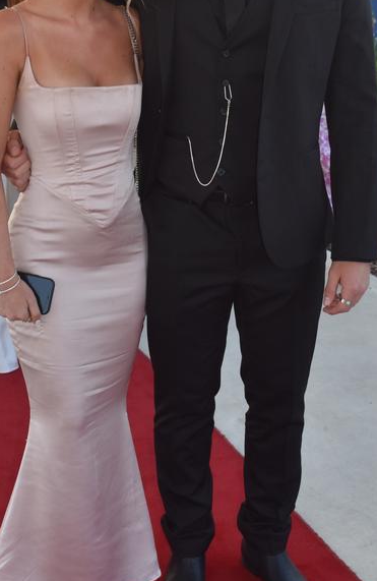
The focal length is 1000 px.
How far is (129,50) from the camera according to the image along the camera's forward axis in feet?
8.55

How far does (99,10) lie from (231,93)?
42cm

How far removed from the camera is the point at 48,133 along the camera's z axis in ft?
8.20

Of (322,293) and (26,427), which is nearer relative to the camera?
(322,293)

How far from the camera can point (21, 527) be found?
2.88 metres

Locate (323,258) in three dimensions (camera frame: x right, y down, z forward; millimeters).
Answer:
(383, -90, 2847)

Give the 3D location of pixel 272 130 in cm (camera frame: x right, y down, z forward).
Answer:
(22, -41, 255)

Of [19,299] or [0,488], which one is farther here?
[0,488]

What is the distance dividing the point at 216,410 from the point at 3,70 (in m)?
2.24

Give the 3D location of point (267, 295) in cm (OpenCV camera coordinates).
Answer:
(22, 1, 275)

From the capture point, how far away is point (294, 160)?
2.63m

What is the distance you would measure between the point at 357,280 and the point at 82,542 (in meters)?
1.05

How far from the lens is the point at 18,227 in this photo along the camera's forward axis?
263cm

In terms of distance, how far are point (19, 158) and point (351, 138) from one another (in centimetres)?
88

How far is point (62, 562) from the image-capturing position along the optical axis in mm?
2866

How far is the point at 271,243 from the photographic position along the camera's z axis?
8.66 ft

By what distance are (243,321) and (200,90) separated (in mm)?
681

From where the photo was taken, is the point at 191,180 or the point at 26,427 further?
the point at 26,427

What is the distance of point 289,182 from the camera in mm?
2634

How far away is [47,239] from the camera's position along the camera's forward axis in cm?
260

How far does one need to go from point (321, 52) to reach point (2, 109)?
0.83m
